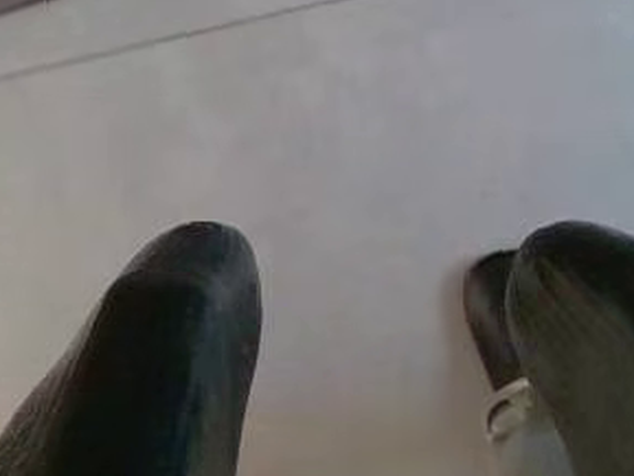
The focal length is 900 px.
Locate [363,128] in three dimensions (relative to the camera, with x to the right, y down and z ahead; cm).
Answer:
(3.4, -8.1, 65.6)

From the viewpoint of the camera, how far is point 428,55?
25.30 inches

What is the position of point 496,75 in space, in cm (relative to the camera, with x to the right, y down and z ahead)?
(13.0, -11.8, 63.7)

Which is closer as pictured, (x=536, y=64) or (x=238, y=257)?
(x=238, y=257)

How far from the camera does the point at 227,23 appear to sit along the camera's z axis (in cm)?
66.1

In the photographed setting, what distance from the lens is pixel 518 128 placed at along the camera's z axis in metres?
0.64

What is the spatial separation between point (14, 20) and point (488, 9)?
362mm

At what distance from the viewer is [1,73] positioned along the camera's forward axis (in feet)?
2.28

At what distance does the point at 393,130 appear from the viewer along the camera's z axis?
2.142ft

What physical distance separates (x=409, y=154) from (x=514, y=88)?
90 millimetres

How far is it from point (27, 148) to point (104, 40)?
0.11 metres

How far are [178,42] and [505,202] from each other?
27.2 cm

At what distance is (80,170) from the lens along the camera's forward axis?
69.5 centimetres

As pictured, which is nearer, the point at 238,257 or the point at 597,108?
the point at 238,257

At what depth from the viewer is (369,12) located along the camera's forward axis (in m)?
0.64

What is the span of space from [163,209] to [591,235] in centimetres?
61.2

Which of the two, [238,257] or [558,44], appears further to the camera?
[558,44]

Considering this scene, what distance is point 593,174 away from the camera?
25.08 inches

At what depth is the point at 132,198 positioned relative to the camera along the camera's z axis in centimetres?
69.0

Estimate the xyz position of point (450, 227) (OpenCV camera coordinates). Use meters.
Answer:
(0.099, -0.008, 0.655)

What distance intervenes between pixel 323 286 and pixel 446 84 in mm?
176
